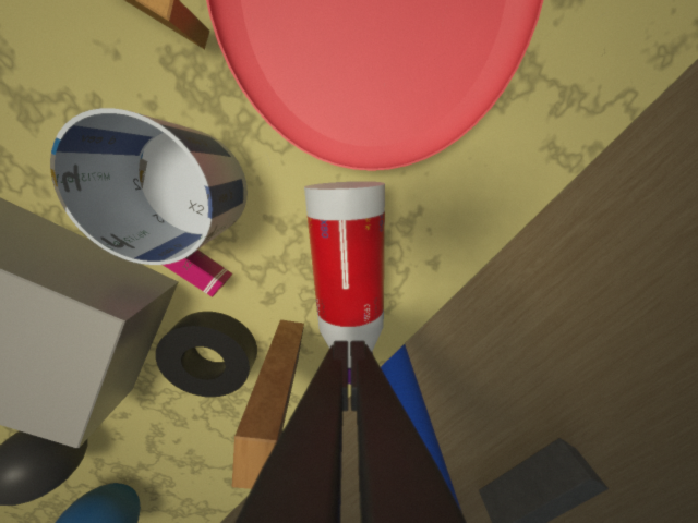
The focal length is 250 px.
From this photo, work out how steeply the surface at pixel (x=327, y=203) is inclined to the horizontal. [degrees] 24
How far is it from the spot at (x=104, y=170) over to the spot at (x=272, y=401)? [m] 0.148
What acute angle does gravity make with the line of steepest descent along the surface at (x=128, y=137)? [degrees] 2
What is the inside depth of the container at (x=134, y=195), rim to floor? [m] 0.046
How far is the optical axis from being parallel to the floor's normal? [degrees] 22
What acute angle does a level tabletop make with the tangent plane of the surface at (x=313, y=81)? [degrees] 0
